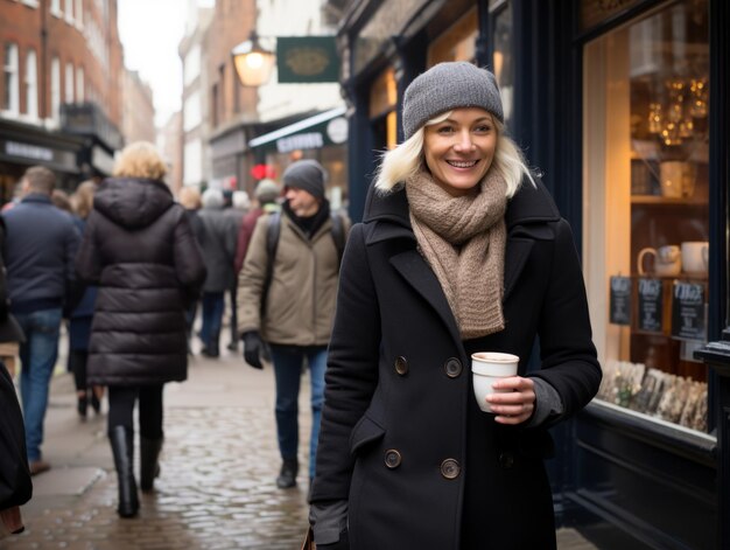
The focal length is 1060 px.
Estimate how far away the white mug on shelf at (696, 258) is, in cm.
472.3
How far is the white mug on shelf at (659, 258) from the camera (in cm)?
511.3
